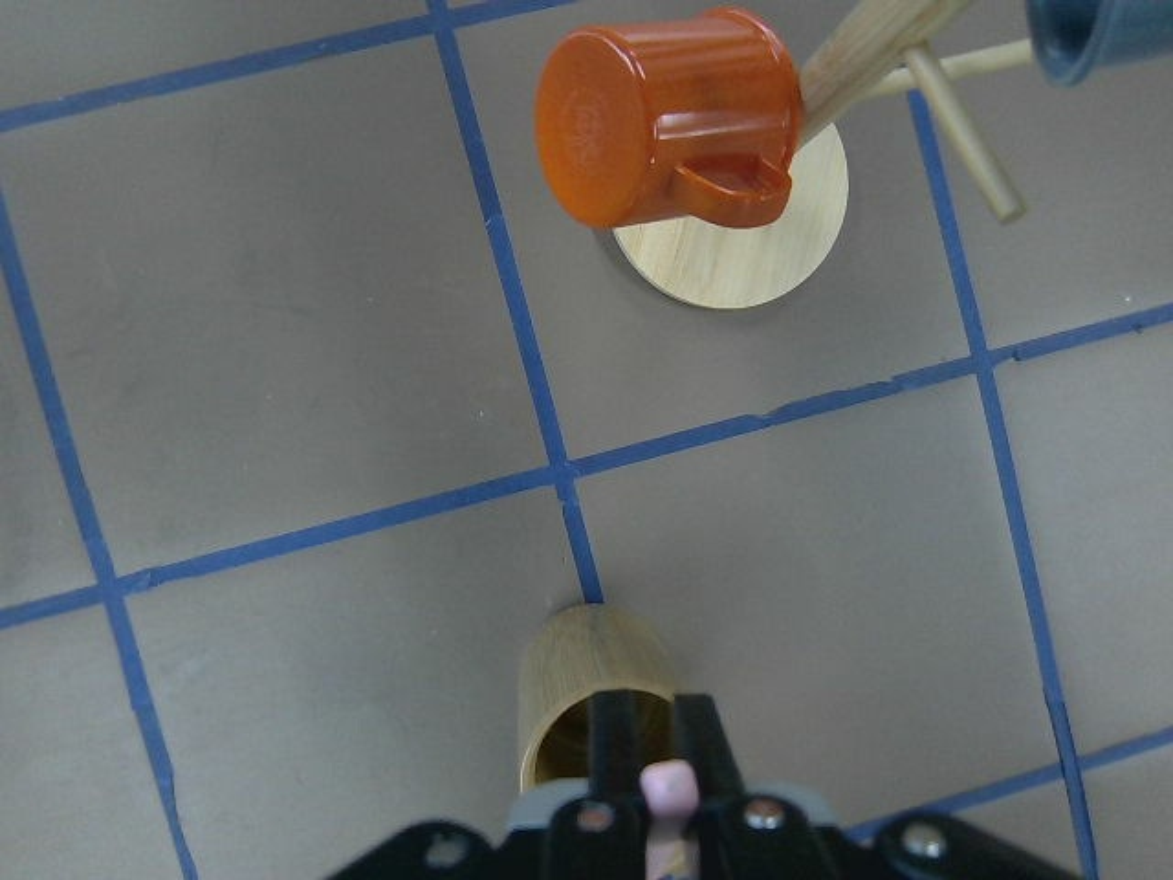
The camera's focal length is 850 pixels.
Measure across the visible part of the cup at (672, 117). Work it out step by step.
Physical size ~ 9.4 cm
Opposite edges: (536, 117), (800, 117)
Size in the image = 800 - 536 = 264 px
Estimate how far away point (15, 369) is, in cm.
42.3
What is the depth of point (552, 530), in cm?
44.9
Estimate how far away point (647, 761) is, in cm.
36.7
